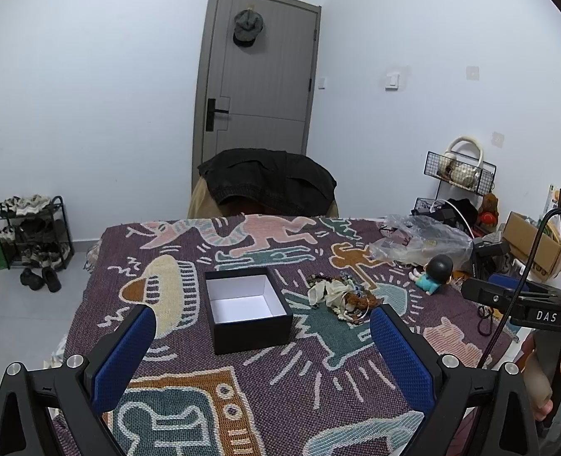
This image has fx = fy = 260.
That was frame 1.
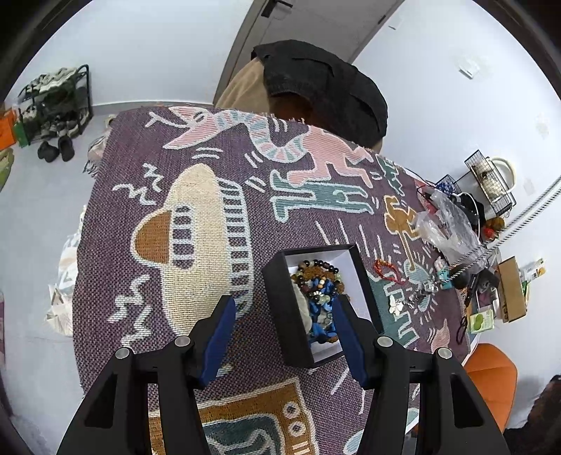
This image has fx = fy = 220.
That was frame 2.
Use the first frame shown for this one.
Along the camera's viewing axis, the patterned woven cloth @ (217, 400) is 0.240 m out.
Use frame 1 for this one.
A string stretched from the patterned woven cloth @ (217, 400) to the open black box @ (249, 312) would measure 0.163 m.
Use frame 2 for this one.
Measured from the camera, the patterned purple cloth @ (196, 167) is 0.272 m away.
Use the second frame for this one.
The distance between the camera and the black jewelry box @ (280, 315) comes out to 0.214 m.
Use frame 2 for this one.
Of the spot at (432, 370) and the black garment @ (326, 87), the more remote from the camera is the black garment @ (326, 87).
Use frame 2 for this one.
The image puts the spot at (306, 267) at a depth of 0.257 m.
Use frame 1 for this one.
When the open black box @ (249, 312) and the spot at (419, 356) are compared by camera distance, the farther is the open black box @ (249, 312).
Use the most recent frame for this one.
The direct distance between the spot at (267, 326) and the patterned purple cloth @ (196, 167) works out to 0.227 m.
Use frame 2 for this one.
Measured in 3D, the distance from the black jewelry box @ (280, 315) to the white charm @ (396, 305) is 0.226 m.
